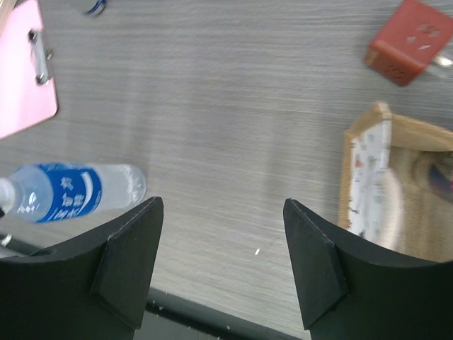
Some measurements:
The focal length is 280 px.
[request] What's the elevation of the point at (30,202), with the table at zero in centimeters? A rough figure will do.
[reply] ~17 centimeters
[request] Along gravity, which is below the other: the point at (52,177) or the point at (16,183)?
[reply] the point at (52,177)
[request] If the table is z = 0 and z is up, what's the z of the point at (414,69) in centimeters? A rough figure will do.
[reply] ~5 centimeters
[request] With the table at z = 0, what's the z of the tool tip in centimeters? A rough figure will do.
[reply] ~22 centimeters
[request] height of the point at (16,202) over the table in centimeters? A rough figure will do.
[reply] ~18 centimeters
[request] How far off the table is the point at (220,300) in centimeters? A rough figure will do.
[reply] ~0 centimeters
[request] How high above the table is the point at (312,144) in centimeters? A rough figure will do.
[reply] ~0 centimeters
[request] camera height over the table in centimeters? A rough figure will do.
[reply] ~36 centimeters
